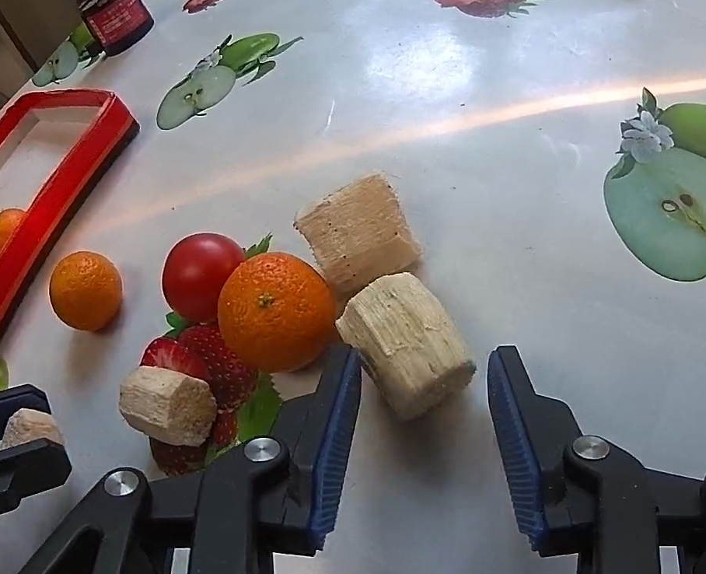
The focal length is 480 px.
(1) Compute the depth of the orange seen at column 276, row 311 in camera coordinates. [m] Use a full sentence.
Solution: The orange seen at column 276, row 311 has a depth from the camera of 0.132 m.
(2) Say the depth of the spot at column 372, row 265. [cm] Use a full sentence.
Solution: Seen from the camera, the spot at column 372, row 265 lies at a depth of 14.6 cm.
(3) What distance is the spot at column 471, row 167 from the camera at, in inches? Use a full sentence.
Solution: Along the camera's viewing axis, the spot at column 471, row 167 is 6.8 in out.
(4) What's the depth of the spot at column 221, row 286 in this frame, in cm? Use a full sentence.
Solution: The z-distance from the camera to the spot at column 221, row 286 is 15.6 cm.
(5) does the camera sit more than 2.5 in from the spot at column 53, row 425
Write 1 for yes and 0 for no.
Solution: 1
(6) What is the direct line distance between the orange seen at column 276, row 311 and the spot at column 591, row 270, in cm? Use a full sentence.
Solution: The real-world distance between the orange seen at column 276, row 311 and the spot at column 591, row 270 is approximately 9.7 cm.
